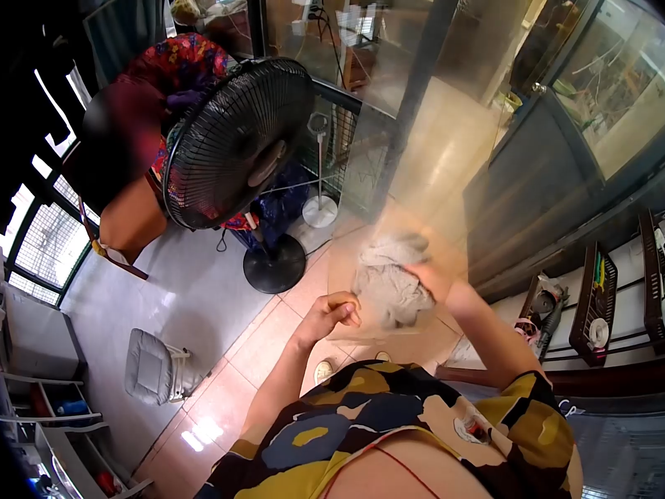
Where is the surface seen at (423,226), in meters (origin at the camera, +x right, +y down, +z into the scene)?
(0.552, -0.141, 1.489)

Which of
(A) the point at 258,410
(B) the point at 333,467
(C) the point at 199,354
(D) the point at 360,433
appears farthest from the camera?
(C) the point at 199,354

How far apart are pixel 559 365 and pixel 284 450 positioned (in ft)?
2.776

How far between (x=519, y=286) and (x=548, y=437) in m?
1.150

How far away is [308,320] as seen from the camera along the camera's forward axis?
451 millimetres

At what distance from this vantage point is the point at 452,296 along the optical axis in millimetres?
378

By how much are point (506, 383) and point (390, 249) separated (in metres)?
0.296

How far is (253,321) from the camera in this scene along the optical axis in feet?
4.689

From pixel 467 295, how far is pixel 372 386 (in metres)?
0.214

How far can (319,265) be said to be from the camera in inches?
58.64

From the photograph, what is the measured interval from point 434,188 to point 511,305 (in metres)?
0.795

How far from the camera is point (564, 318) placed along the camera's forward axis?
601 mm

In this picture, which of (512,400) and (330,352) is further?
(330,352)

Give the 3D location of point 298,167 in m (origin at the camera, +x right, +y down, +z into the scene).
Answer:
(-0.206, -0.482, 1.443)

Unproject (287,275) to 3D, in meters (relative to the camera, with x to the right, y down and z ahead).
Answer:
(-0.266, 0.150, 1.496)

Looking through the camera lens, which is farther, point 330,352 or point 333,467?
point 330,352

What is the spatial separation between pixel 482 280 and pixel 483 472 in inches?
56.64

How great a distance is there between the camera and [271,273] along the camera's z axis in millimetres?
1516

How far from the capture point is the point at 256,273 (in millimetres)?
1563

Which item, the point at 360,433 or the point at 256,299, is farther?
the point at 256,299

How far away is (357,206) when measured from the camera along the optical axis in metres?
1.426

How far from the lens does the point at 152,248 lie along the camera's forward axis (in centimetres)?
147.0

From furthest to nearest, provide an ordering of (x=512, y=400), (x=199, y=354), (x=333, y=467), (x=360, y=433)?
(x=199, y=354) > (x=512, y=400) > (x=360, y=433) > (x=333, y=467)
